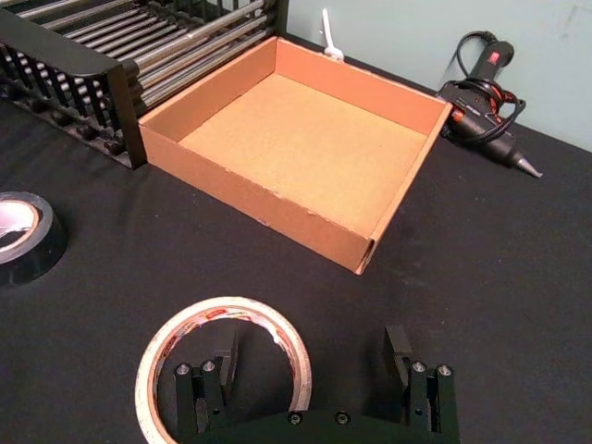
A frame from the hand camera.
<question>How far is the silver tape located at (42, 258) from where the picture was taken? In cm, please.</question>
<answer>22.2 cm</answer>
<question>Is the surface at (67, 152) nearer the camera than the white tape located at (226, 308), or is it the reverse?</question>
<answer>The white tape located at (226, 308)</answer>
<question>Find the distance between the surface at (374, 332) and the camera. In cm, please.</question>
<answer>22.7 cm</answer>
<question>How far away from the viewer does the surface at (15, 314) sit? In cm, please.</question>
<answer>21.0 cm</answer>
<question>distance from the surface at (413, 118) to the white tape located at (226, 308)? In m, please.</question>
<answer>0.265 m</answer>
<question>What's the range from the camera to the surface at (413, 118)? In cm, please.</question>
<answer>36.4 cm</answer>
